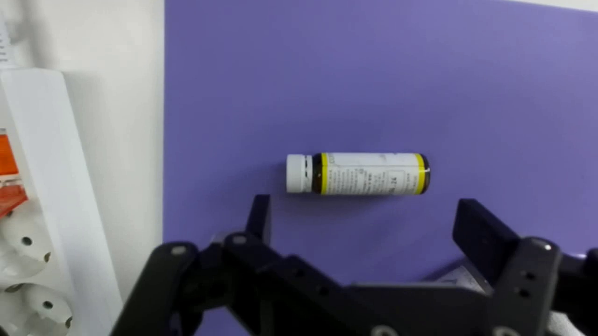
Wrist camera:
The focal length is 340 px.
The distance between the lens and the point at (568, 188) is 222 mm.
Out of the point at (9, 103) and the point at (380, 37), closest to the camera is the point at (9, 103).
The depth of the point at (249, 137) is 207 mm.
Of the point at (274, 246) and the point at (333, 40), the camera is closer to the point at (333, 40).
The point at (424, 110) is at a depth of 206 mm.
